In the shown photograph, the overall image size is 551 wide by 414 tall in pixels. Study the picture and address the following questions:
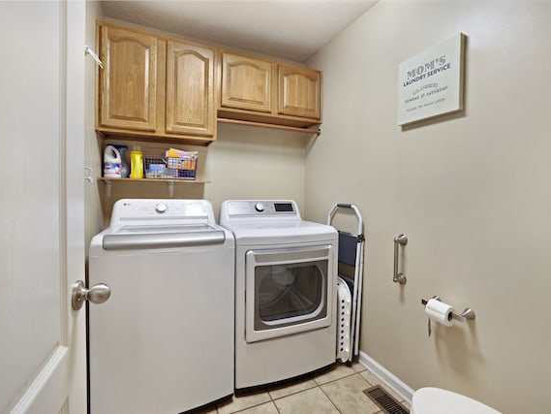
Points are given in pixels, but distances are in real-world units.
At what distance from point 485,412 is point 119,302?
5.57ft

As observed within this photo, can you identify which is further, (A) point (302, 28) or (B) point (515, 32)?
(A) point (302, 28)

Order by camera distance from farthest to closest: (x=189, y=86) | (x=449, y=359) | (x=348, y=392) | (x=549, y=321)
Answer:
(x=189, y=86) → (x=348, y=392) → (x=449, y=359) → (x=549, y=321)

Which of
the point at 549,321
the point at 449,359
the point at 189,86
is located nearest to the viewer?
the point at 549,321

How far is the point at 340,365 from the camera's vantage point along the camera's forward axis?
2.04m

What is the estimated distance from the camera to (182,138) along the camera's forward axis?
214cm

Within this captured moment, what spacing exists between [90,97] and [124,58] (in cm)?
39

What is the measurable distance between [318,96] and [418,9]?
1040 millimetres

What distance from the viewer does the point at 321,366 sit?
191 centimetres

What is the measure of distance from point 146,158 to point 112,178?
311mm

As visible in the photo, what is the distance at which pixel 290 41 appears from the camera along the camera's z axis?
94.3 inches

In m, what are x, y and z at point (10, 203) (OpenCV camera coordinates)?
(-0.41, -0.01, 0.45)

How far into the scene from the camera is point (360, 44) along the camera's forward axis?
203 cm

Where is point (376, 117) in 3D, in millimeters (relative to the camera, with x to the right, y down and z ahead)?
(699, -616, 1900)

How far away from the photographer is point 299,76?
2435 millimetres

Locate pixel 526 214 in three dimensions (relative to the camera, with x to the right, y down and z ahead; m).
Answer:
(1.04, 0.03, 1.12)

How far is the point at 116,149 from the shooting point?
6.94 feet

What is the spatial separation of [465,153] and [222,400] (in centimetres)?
195

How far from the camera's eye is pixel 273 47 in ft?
8.26

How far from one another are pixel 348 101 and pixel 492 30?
40.8 inches

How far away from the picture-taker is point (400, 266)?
172 cm

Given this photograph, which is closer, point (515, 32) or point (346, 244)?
point (515, 32)

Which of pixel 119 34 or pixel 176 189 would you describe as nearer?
pixel 119 34
